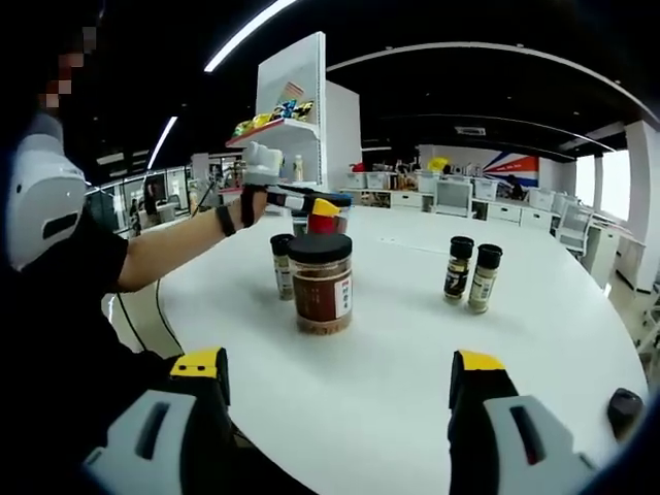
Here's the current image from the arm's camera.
distance from camera to the slim bottle @ (282, 266): 1.1 feet
the spot at pixel (496, 326)-the spot at pixel (279, 136) closer to camera: the spot at pixel (496, 326)
the spot at pixel (395, 183) depth (from camera): 8.8 feet
nearer the camera, the spot at pixel (501, 209) or the spot at pixel (294, 73): the spot at pixel (294, 73)
distance the spot at pixel (496, 326) to the slim bottle @ (282, 266): 1.2 feet
